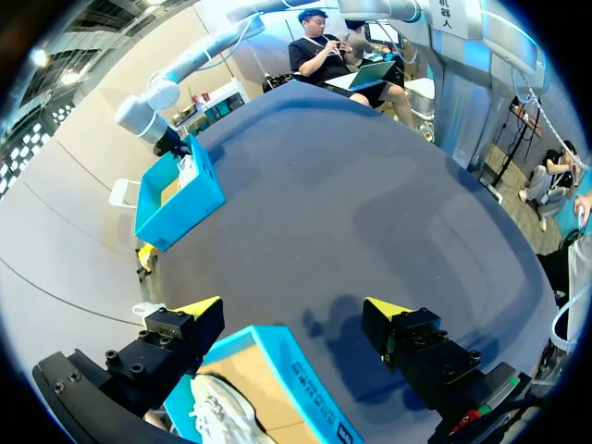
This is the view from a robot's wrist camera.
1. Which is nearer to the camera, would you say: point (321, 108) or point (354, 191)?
Point (354, 191) is nearer.
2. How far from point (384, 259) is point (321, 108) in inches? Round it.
Somewhere around 26 inches.
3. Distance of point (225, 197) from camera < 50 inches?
yes
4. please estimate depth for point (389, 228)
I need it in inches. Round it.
Looks like 16 inches.
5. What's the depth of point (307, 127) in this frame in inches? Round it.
The camera is 26 inches from point (307, 127).
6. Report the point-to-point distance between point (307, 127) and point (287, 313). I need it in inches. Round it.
Roughly 24 inches.
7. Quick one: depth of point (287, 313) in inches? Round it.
I'd say 15 inches.
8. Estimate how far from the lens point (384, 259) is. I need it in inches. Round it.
The depth is 15 inches.
